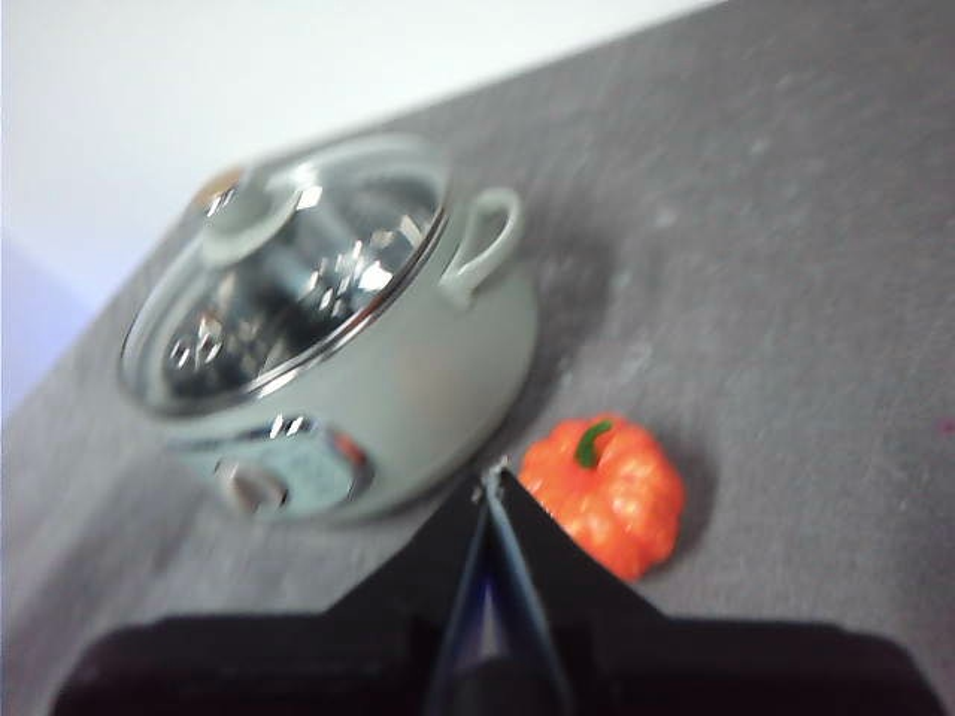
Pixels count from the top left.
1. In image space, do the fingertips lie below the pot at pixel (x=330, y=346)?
yes
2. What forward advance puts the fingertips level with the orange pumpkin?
156 millimetres
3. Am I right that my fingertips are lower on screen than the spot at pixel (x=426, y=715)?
no
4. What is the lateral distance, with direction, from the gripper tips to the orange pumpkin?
right: 51 millimetres
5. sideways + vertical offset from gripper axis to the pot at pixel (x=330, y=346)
left: 76 millimetres, then down: 41 millimetres
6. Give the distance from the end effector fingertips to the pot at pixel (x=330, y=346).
208 millimetres
